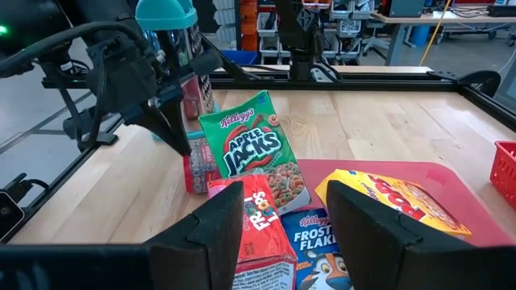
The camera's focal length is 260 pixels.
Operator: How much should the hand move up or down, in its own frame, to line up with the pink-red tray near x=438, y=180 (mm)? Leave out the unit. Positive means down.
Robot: 77
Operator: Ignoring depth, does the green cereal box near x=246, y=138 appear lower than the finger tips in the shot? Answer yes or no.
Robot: No.
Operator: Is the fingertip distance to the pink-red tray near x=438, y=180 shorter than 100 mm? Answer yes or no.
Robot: No.
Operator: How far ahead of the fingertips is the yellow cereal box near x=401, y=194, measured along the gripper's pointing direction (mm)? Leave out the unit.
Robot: 120
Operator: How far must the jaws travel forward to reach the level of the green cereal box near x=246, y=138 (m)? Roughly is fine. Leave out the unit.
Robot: 0.14
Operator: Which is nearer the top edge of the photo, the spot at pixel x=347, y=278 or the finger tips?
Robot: The finger tips.
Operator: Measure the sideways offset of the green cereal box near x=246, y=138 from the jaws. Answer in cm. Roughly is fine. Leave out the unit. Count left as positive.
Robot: 2
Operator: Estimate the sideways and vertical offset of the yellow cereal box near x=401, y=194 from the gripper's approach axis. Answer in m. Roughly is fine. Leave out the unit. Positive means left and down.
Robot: [-0.12, 0.07]
